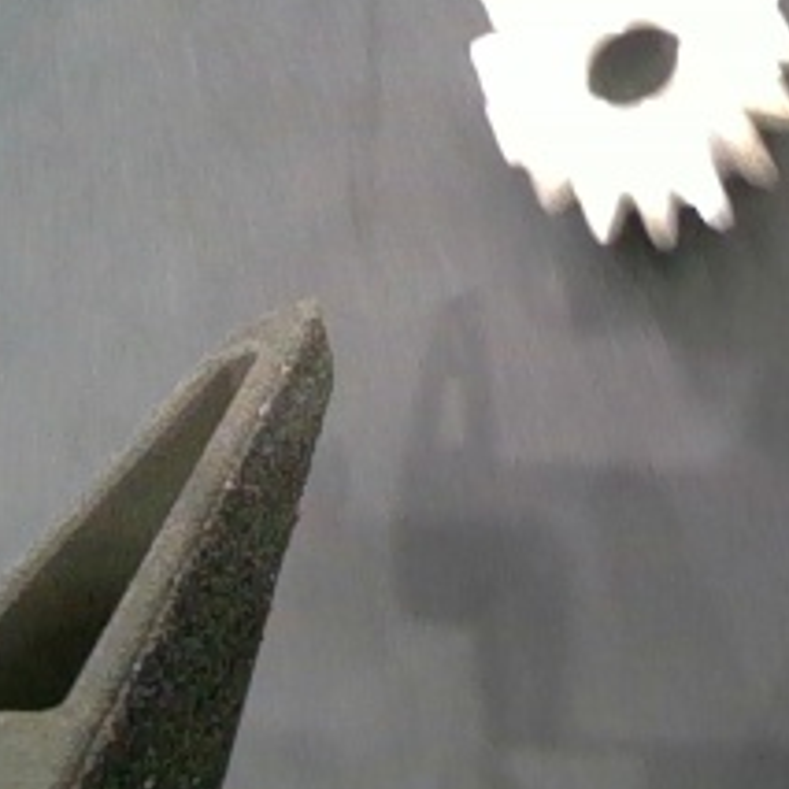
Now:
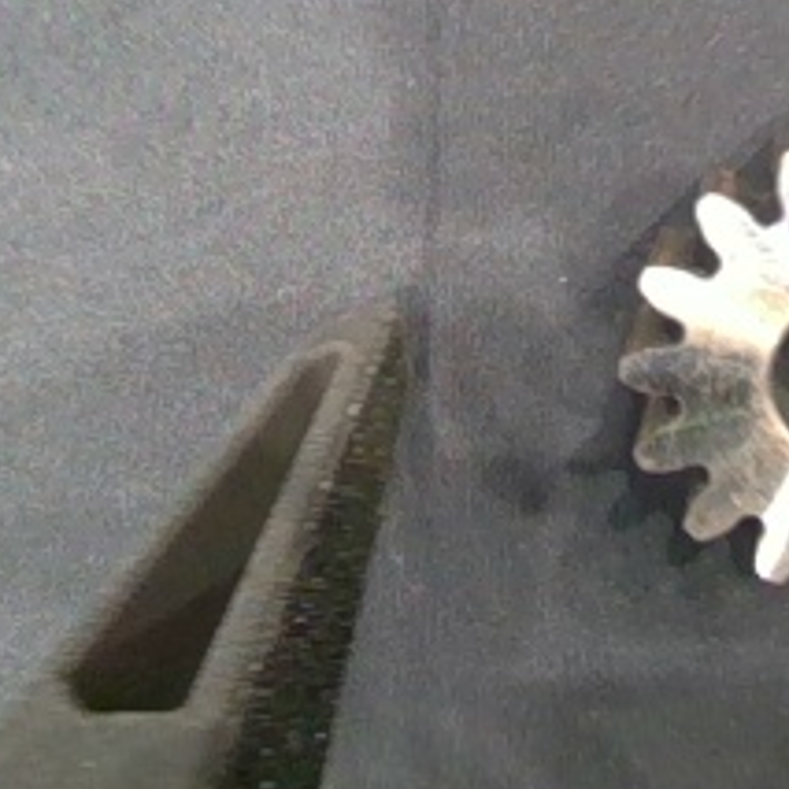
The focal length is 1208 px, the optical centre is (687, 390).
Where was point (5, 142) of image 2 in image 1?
[91, 4]
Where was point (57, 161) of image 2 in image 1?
[125, 14]
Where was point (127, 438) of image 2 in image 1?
[173, 216]
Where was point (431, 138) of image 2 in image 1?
out of view
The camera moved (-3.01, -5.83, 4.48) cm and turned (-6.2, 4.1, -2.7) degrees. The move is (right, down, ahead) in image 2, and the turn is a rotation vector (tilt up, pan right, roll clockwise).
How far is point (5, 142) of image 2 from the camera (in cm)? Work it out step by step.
Match in image 1: (91, 4)
Lens distortion: small
Without the rotation = (91, 4) rotated by (6.2, -4.1, 2.7) degrees = (-26, -198)
Disparity in y = -198 - 142 = -340 px
Pixels from centre = -198 - 390 = -588 px
Depth = (focal length · move down - pixels from centre · move ahead) / disparity = (1208 · (-5.83) - (-588) · 4.48) / (-340) = (-7042.64 - (-2634.24)) / (-340) = -4408.4 / (-340) = 13.0 cm
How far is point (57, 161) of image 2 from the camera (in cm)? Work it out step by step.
Match in image 1: (125, 14)
Lens distortion: small
Without the rotation = (125, 14) rotated by (6.2, -4.1, 2.7) degrees = (12, -183)
Disparity in y = -183 - 161 = -344 px
Pixels from centre = -183 - 390 = -573 px
Depth = (focal length · move down - pixels from centre · move ahead) / disparity = (1208 · (-5.83) - (-573) · 4.48) / (-344) = (-7042.64 - (-2567.04)) / (-344) = -4475.6 / (-344) = 13.0 cm
